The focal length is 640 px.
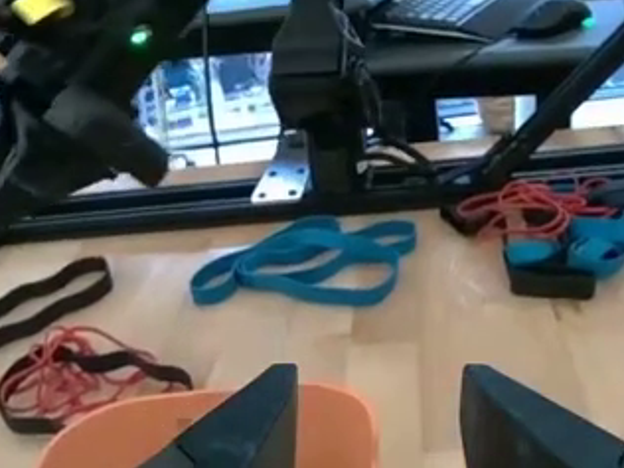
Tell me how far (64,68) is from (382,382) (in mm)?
254

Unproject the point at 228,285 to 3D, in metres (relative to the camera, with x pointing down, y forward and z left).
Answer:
(0.042, 0.515, 0.067)

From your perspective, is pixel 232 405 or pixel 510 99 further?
pixel 510 99

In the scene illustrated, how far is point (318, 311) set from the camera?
18.76 inches

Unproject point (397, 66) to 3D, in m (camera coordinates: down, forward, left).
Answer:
(-0.214, 0.834, -0.111)

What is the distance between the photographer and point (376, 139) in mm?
647

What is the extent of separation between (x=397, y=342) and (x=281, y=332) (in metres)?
0.086

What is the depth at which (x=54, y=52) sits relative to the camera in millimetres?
338

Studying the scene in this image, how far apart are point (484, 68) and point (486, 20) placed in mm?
118

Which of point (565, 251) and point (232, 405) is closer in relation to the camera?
point (232, 405)

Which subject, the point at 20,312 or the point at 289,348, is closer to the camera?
the point at 289,348

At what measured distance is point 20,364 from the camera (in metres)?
0.451

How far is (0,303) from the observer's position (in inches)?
21.41

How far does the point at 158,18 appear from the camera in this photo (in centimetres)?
34.9

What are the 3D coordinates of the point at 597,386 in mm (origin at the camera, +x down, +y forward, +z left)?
(89, 363, -167)

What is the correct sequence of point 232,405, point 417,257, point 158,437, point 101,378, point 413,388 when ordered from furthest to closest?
point 417,257, point 101,378, point 413,388, point 158,437, point 232,405

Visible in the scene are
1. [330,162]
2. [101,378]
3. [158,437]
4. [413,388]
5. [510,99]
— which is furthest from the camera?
[510,99]

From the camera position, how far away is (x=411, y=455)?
337mm

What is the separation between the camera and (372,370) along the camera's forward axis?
0.408 meters

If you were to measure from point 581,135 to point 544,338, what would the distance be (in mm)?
361

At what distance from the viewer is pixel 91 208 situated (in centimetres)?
69.8

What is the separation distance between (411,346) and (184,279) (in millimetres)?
220

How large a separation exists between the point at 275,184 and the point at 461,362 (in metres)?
0.307
